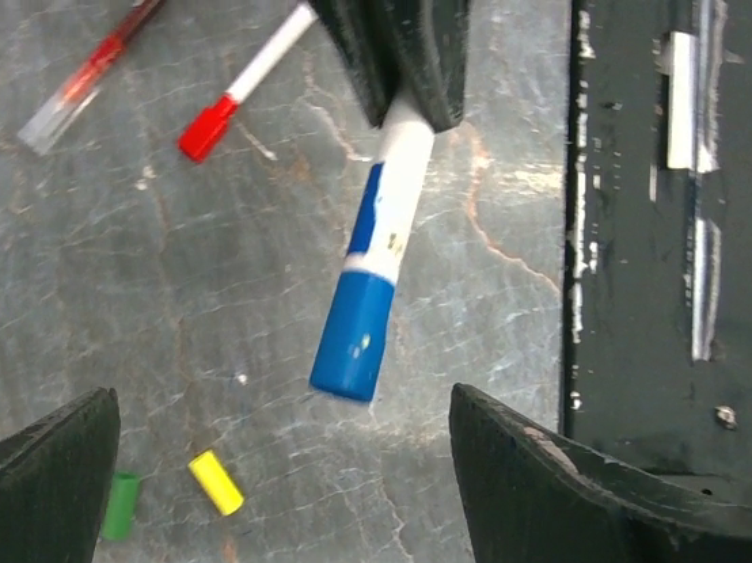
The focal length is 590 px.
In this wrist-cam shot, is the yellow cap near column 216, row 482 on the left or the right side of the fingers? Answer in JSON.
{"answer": "left"}
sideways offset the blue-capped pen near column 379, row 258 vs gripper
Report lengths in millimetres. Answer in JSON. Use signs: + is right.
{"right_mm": 24}
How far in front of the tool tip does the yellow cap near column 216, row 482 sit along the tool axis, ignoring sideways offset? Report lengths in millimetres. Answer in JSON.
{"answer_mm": 41}
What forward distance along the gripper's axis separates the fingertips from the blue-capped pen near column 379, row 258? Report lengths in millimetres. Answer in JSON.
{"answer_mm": 26}
